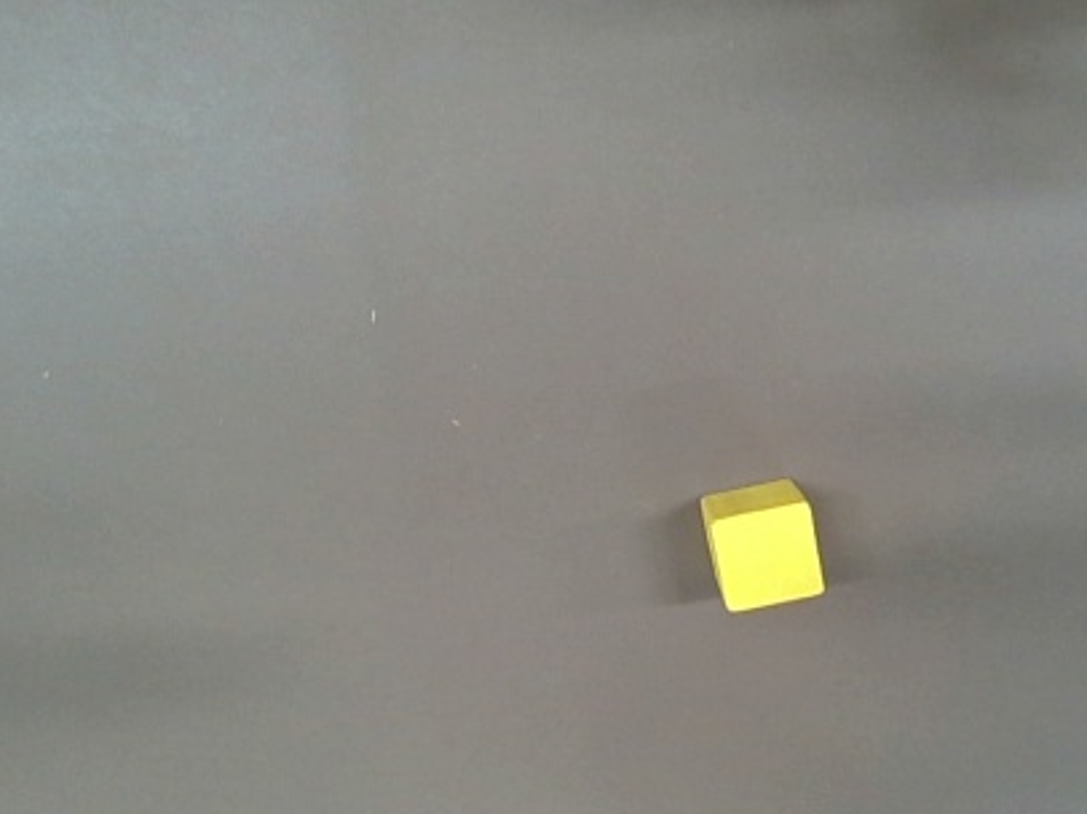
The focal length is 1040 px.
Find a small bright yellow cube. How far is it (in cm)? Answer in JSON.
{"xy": [759, 528], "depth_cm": 50.8}
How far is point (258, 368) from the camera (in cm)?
53.0
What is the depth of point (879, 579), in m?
0.564
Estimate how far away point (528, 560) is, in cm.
56.0
